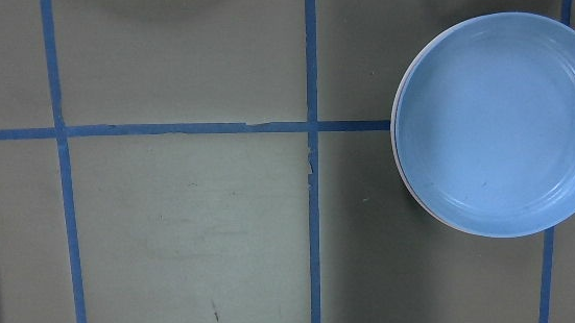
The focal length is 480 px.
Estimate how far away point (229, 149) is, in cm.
47.4
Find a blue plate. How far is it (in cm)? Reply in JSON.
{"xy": [505, 117], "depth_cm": 46.7}
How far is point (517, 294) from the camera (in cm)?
51.0
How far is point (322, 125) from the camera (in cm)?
47.3
